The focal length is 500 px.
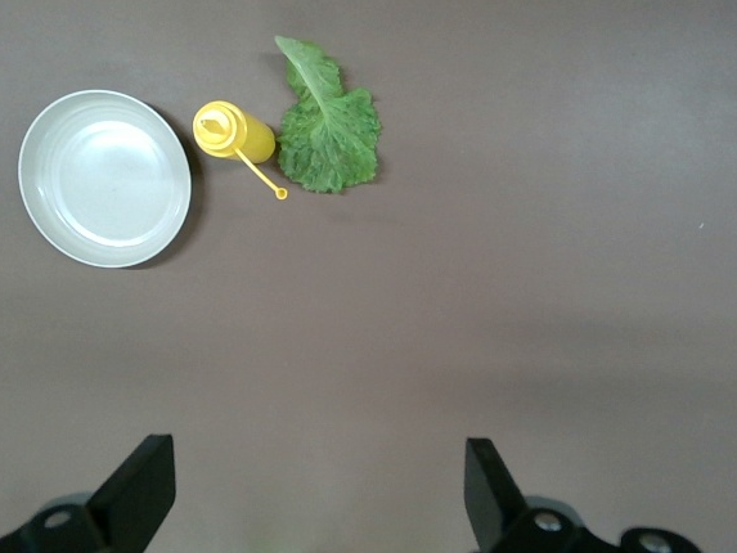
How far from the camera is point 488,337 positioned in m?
0.604

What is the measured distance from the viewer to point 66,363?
2.032 ft

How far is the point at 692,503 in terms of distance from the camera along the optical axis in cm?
64.1

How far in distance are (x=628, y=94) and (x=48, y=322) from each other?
73.6 centimetres

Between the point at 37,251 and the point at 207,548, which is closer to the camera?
the point at 37,251

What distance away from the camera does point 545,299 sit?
594mm

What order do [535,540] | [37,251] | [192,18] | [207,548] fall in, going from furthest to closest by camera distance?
1. [207,548]
2. [37,251]
3. [192,18]
4. [535,540]

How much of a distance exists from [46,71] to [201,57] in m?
0.180

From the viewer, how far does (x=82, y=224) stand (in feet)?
1.894

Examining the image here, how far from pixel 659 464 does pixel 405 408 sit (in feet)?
1.074

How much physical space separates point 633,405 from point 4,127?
0.824 metres

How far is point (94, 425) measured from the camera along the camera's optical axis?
0.635 meters

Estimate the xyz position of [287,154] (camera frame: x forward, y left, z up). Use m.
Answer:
(0.556, 0.091, 0.137)

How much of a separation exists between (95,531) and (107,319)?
567 mm

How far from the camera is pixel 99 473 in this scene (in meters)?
0.648

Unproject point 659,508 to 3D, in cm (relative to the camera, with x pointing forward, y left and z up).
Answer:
(64.4, -37.1, -29.7)

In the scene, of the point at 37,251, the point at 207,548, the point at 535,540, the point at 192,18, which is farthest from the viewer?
the point at 207,548

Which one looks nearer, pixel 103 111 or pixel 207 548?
pixel 103 111

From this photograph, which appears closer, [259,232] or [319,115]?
[319,115]

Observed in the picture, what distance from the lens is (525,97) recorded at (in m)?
0.550

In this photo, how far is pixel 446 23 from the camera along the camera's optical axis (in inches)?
21.13

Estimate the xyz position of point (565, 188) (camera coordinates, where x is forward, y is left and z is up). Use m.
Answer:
(0.569, -0.224, 0.101)

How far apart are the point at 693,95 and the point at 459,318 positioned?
356mm
